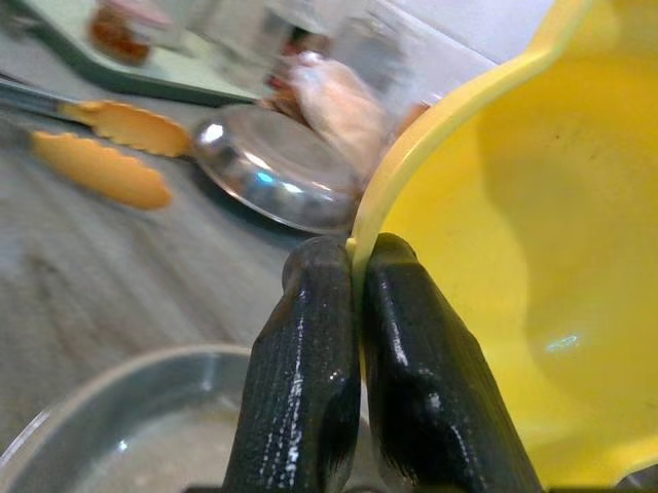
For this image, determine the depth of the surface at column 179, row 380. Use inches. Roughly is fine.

8in

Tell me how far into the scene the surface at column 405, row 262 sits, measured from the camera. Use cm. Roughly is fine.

8cm

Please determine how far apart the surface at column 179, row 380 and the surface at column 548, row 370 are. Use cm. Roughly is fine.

16cm

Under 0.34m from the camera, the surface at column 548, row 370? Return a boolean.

True

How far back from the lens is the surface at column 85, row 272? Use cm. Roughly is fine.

22cm

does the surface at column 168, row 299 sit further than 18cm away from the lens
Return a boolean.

True

